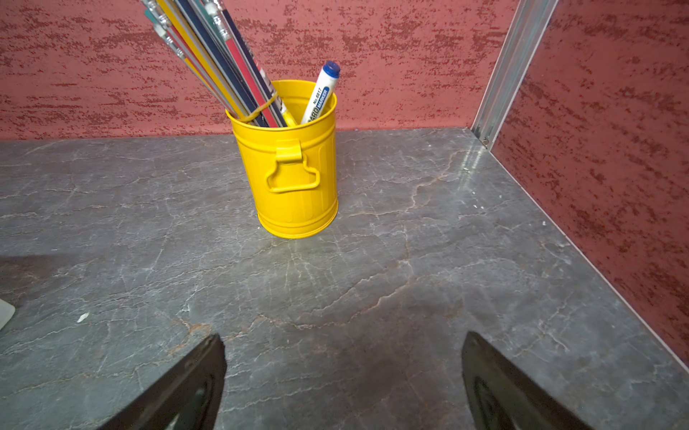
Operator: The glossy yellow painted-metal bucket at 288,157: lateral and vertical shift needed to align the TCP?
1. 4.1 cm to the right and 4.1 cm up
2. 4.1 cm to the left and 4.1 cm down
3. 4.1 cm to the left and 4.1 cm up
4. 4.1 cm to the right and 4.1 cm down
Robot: 3.
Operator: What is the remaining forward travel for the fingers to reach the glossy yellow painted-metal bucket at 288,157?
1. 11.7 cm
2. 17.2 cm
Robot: 1.
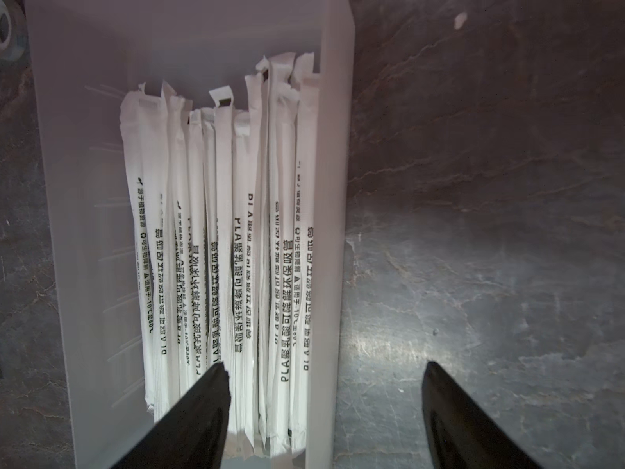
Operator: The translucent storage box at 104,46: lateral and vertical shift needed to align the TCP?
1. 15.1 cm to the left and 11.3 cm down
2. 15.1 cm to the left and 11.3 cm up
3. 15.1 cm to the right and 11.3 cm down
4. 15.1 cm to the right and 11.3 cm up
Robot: 2.
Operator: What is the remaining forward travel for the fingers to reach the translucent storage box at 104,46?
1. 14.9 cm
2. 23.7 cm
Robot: 1.
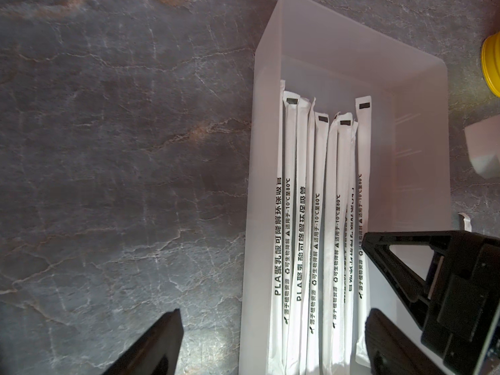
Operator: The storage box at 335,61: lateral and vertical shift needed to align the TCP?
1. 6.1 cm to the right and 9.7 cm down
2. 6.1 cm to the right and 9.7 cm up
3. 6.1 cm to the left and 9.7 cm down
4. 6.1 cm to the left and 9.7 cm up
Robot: 2.
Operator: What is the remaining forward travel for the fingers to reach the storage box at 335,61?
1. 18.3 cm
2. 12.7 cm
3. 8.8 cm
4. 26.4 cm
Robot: 1.
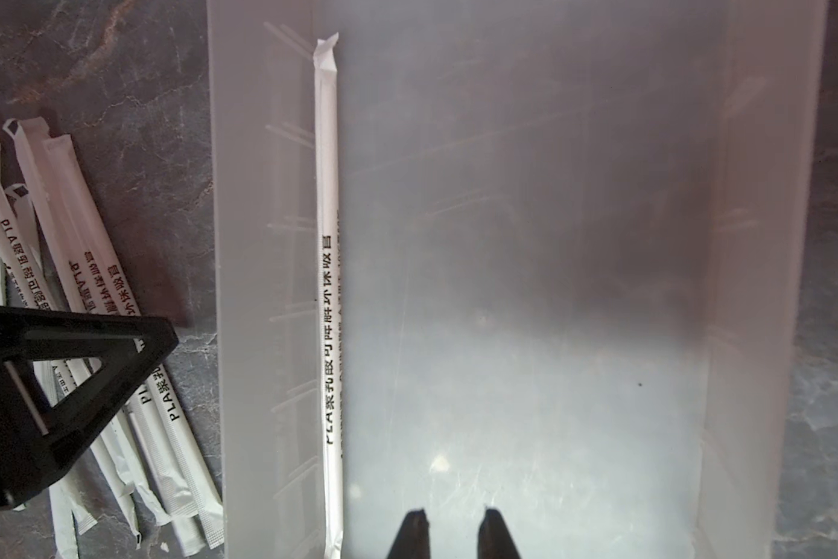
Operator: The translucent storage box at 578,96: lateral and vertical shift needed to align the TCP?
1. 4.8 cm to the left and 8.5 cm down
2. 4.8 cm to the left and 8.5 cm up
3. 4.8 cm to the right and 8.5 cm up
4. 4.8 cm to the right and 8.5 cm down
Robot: 3.
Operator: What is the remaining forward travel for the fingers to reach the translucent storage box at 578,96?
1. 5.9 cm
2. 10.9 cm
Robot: 2.
